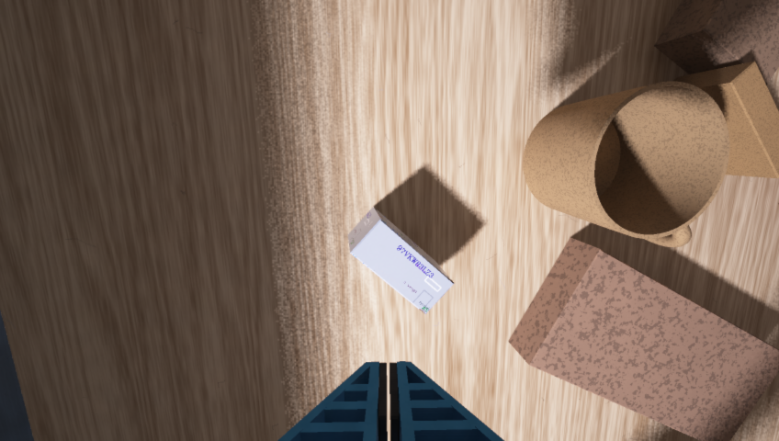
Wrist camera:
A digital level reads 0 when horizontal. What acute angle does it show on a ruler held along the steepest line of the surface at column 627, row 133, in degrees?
88

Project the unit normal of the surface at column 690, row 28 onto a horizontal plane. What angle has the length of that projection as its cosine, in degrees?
0

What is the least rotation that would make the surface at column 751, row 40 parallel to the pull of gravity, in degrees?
90

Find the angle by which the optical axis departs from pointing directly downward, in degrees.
14

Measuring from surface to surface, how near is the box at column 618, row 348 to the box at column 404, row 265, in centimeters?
9.2

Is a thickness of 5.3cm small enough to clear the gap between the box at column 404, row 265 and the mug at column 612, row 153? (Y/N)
Y

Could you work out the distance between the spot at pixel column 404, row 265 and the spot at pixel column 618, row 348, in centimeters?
18.8

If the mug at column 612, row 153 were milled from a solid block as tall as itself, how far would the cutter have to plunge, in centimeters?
7.5

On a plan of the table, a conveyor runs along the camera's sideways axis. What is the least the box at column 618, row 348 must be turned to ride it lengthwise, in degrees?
28

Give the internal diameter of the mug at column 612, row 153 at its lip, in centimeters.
8.2

